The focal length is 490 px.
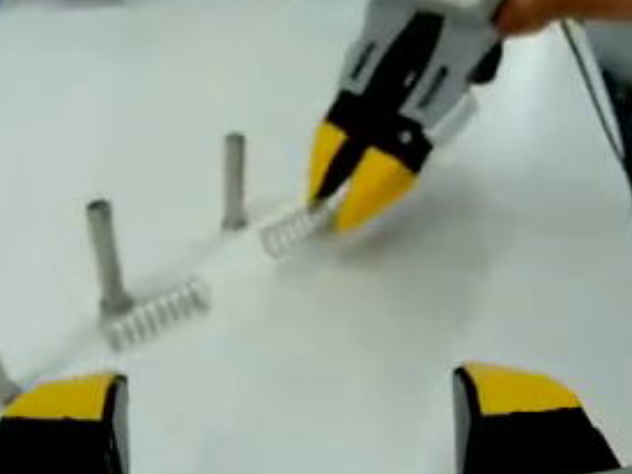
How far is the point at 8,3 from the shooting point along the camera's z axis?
1.74 meters

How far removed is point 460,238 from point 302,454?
0.18m

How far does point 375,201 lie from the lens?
0.25 metres

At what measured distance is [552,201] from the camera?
352 millimetres

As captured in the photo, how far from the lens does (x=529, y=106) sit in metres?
0.54

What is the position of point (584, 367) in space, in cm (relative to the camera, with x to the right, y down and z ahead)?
(13.6, 7.1, 21.6)

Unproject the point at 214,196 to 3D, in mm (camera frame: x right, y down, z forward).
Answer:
(-67, -26, 317)

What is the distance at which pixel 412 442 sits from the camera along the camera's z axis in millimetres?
183

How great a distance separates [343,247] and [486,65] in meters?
0.13

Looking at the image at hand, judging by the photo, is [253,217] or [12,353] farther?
[253,217]

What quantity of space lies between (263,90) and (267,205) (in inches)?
8.78

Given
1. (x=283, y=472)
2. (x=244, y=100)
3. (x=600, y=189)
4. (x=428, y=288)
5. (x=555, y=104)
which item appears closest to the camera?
(x=283, y=472)

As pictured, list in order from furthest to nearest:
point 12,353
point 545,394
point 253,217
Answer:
point 253,217 > point 12,353 > point 545,394

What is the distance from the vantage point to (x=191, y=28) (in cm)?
72.5

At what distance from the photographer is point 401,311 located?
0.24 meters

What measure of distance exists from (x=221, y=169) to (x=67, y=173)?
11.4 centimetres

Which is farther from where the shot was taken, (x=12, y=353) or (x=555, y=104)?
(x=555, y=104)

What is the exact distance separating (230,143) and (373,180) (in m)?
0.08

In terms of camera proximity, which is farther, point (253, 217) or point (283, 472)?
point (253, 217)

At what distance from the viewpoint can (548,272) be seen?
0.28 m

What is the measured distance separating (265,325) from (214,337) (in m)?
0.03

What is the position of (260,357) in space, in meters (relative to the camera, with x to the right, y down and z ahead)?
(-0.024, 0.054, 0.213)

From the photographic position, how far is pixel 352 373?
0.21m
